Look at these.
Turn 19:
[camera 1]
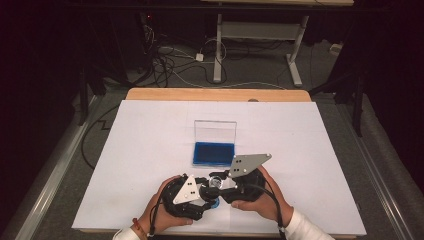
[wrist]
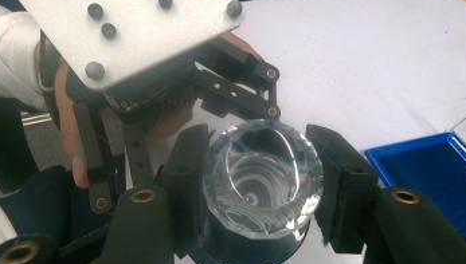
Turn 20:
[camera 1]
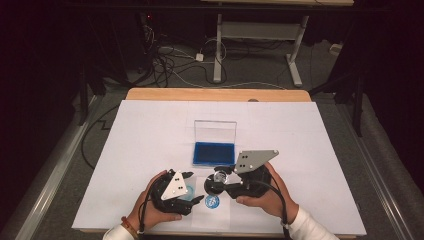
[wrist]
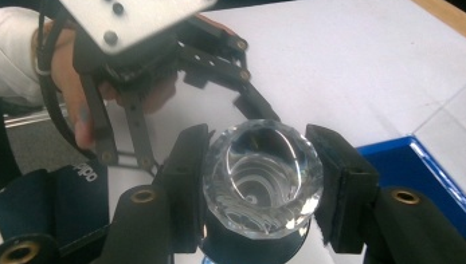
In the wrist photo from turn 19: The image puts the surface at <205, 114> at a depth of 0.30 m.
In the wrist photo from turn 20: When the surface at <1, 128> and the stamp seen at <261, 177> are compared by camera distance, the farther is the surface at <1, 128>.
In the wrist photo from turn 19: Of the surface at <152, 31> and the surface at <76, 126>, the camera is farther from the surface at <76, 126>.
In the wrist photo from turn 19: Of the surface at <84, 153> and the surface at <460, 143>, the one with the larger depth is the surface at <460, 143>.
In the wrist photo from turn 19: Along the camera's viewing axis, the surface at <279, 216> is 0.08 m out.
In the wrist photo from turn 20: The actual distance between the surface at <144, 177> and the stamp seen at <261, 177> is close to 0.20 m.
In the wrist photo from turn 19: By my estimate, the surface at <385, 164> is 0.24 m from the camera.
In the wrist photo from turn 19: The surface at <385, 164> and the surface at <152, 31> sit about 0.21 m from each other.
